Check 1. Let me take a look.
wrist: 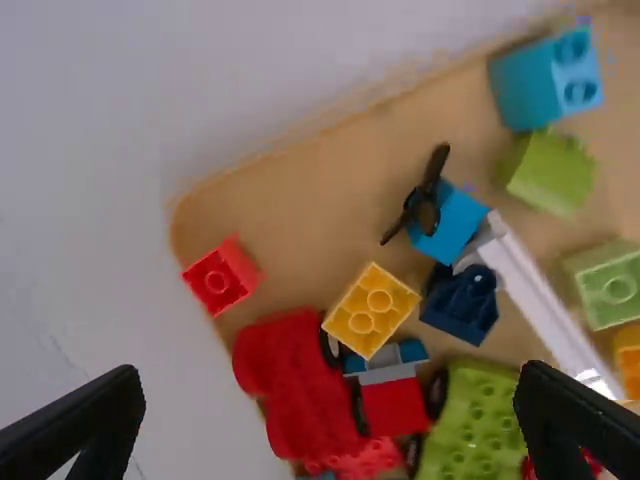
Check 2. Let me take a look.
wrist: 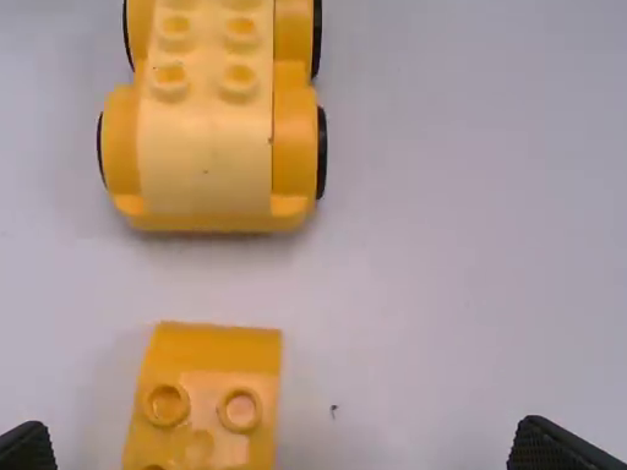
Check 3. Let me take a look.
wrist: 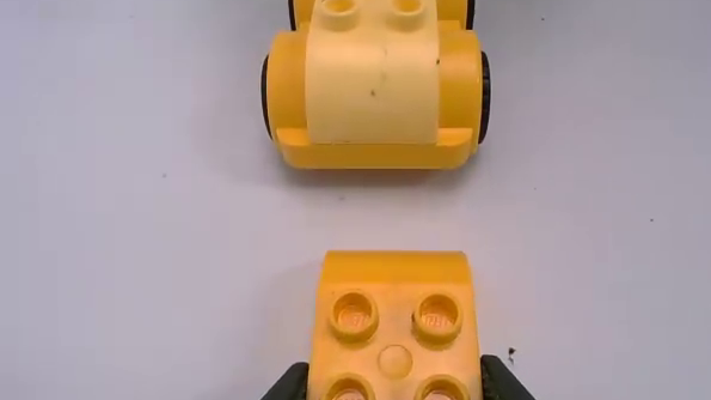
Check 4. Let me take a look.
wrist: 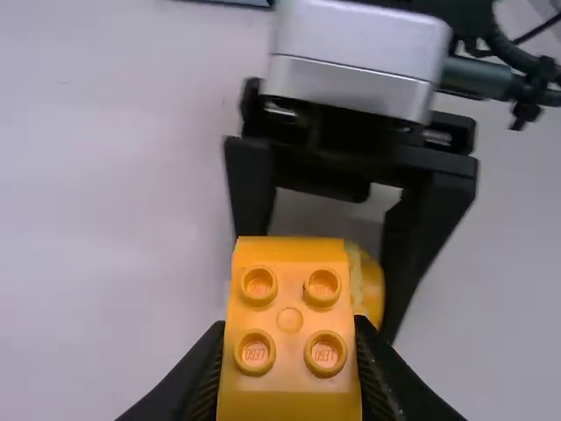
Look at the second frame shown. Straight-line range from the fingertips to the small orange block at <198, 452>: 1.8 centimetres.
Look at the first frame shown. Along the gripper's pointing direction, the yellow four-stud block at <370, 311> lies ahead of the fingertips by 10.4 centimetres.
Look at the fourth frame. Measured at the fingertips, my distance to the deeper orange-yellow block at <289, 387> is 1.6 centimetres.
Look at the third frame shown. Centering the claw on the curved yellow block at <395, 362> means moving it 0.0 centimetres to the left and 1.1 centimetres up.
